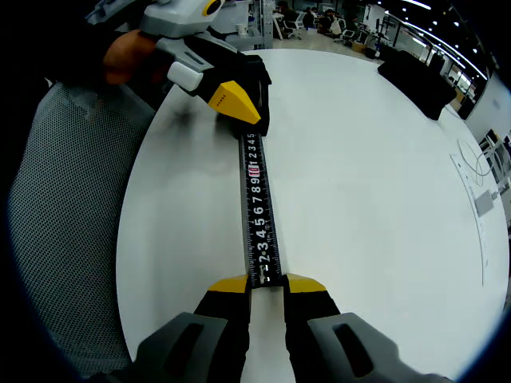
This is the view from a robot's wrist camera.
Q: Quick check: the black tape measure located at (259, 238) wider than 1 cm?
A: yes
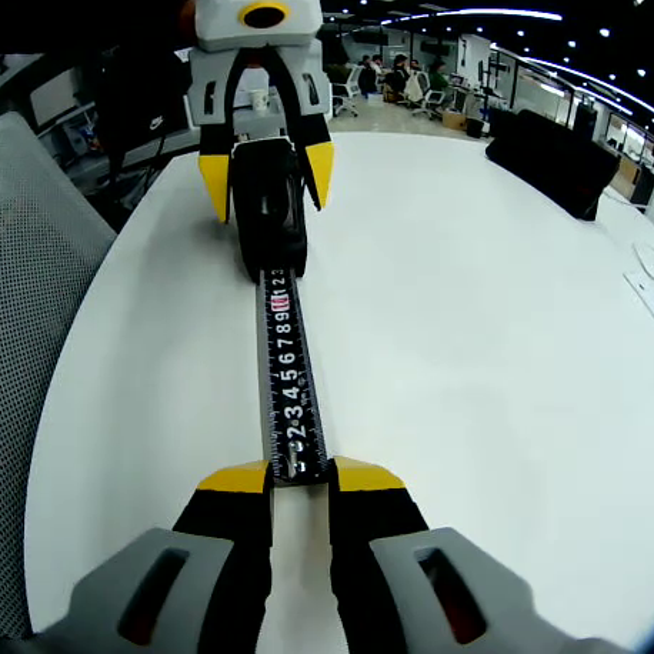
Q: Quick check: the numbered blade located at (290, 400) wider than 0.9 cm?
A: yes
